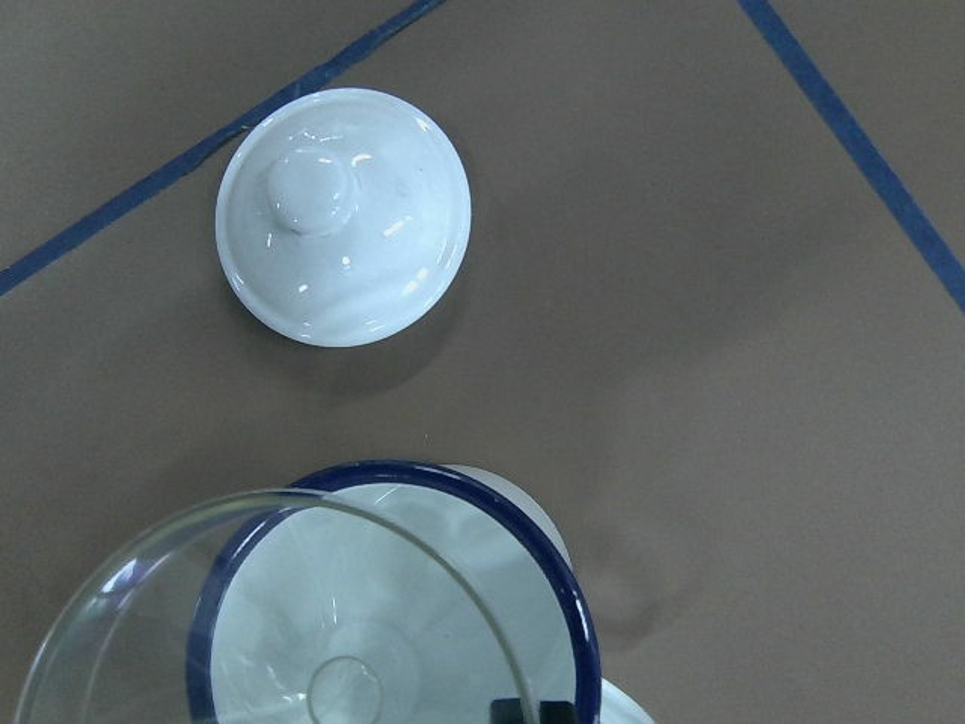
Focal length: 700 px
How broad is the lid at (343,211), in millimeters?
105
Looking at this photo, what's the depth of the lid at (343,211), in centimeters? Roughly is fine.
27
